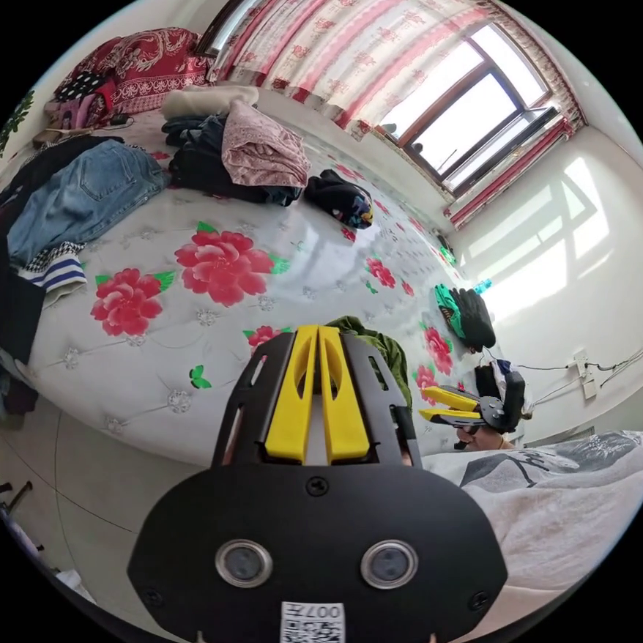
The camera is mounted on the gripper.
- how much farther is the spot at <441, 159> compared to the spot at <196, 311>
Answer in inches.
- approximately 45.5 in
- In the actual world, the spot at <196, 311> is how far from the spot at <431, 288> (inches)?
- approximately 39.5 in
- camera distance: the spot at <362, 442> less than the spot at <431, 288>? Answer yes or no.
- yes
- Is the spot at <329, 191> or the spot at <392, 399> the nearer one?
- the spot at <392, 399>
- For this image, determine the depth of the spot at <206, 169>. Answer in inches.
- approximately 15.3 in
- Taking depth into account, what's the distance between the spot at <441, 159> and the spot at <362, 442> (inches)?
- approximately 96.7 in
- How far does the spot at <392, 399> sit from the spot at <329, 191> (inches)?
- approximately 29.5 in
